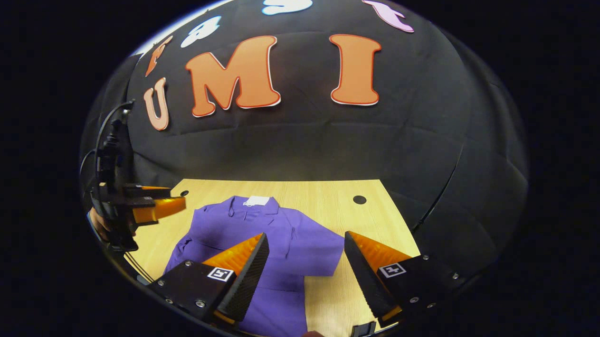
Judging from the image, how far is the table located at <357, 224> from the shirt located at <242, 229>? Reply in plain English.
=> Best guess: 36.5 centimeters.
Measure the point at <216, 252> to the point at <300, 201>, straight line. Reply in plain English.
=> roughly 36.4 centimeters
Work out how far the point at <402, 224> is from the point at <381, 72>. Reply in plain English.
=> roughly 56.4 centimeters
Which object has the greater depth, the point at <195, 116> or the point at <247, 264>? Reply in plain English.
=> That's the point at <195, 116>.
